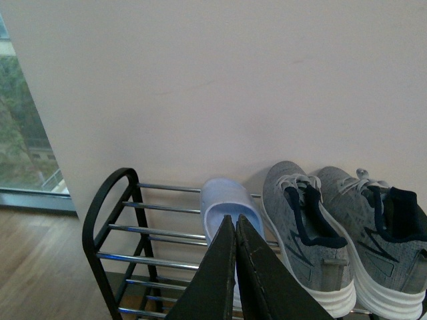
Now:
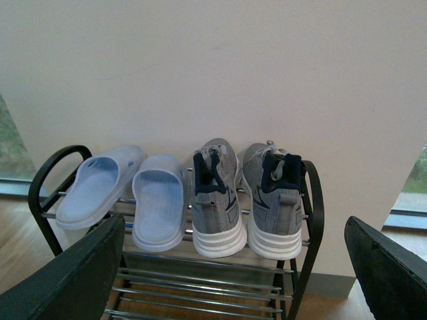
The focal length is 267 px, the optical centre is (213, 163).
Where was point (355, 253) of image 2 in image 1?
on the gripper
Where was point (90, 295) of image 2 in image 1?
on the gripper
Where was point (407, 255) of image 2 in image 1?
on the gripper
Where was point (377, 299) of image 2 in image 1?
on the gripper
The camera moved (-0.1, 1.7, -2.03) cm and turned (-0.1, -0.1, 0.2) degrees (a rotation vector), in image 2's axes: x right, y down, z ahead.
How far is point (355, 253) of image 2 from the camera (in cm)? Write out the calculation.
Same point in image 1: it moves with the camera, so can't triangulate
Depth by eye ≈ 9.2 cm
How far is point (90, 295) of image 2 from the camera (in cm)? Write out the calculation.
Same point in image 1: it moves with the camera, so can't triangulate
Depth by eye ≈ 7.7 cm
